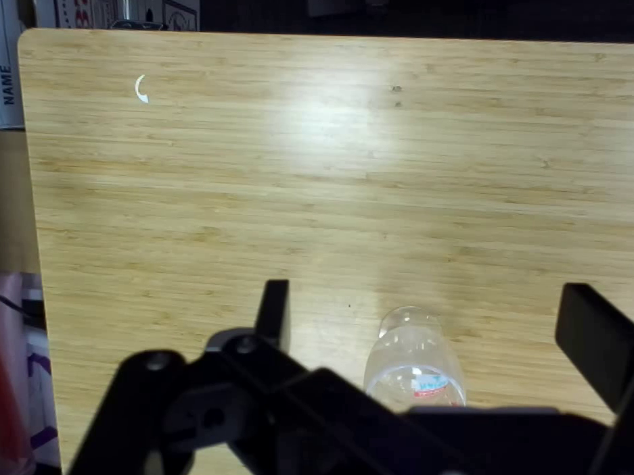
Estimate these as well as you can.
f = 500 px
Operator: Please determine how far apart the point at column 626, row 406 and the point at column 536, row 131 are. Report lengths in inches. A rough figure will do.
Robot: 16 in.
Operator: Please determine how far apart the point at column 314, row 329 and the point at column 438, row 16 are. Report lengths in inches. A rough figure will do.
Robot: 37 in.
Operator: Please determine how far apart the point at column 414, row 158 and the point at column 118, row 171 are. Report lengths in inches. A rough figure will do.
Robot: 12 in.
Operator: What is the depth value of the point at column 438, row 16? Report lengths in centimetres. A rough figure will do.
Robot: 117 cm.
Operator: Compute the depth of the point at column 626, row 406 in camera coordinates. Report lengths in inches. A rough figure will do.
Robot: 3 in.
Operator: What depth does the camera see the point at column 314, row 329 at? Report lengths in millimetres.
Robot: 538 mm.
